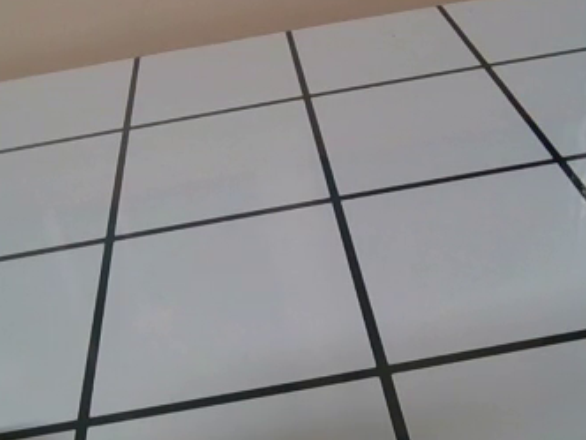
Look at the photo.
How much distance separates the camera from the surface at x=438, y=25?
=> approx. 0.440 m
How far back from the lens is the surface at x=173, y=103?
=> approx. 0.403 m
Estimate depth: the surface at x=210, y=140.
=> approx. 0.362 m
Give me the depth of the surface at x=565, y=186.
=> approx. 0.291 m
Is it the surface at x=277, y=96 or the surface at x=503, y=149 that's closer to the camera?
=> the surface at x=503, y=149
